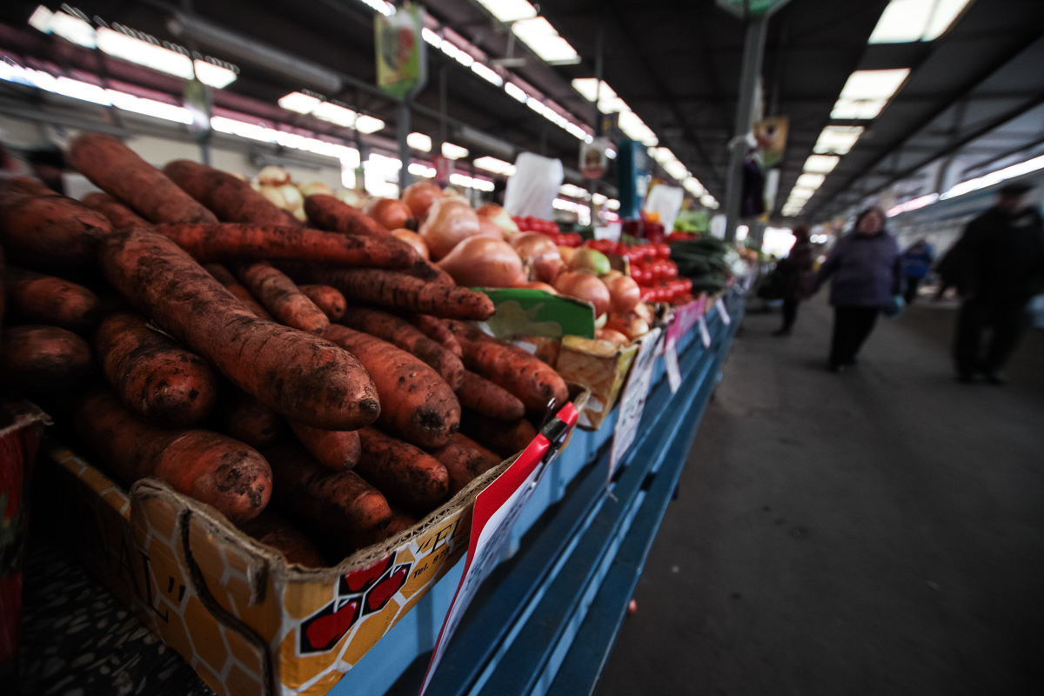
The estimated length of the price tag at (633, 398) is 28.0 centimetres.
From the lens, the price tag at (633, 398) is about 89.6 centimetres away.
